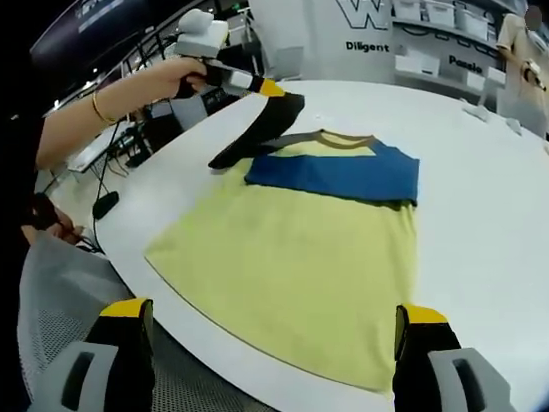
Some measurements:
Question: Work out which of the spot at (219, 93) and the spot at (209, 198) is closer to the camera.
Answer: The spot at (209, 198).

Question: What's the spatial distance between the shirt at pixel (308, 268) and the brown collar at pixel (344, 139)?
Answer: Roughly 31.5 centimetres.

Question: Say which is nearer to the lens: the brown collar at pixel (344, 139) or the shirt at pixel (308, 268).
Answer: The shirt.

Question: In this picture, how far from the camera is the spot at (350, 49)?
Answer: Roughly 191.1 centimetres.

